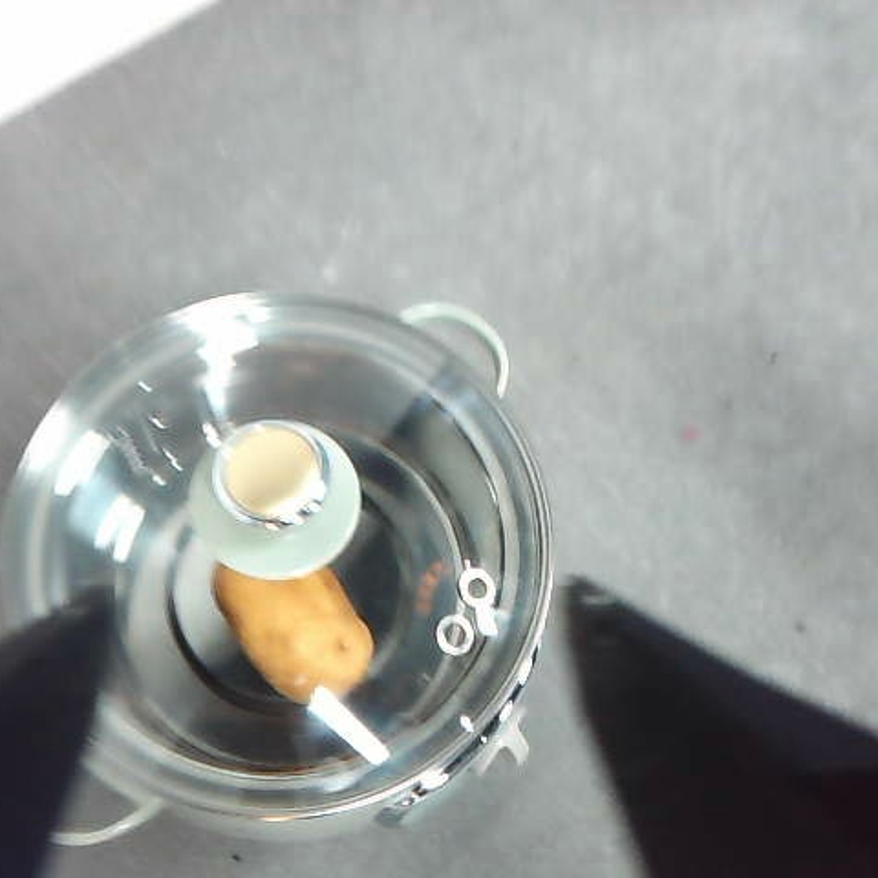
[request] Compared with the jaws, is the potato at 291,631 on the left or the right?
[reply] Left.
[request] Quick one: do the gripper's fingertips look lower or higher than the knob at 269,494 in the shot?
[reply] Lower.
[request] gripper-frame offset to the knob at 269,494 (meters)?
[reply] 0.027 meters left, 0.062 meters down, 0.189 meters forward.
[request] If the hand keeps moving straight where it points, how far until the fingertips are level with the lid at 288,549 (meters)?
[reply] 0.189 meters.
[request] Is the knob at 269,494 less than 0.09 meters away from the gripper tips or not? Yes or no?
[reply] No.
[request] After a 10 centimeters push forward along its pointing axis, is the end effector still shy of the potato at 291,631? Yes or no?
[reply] Yes.
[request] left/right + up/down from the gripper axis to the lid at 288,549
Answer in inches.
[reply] 0.8 inches left, 3.4 inches down.
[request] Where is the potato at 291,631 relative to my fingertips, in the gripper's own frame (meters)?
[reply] 0.023 meters left, 0.153 meters down, 0.233 meters forward.
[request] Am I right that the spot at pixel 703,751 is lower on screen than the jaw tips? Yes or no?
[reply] Yes.
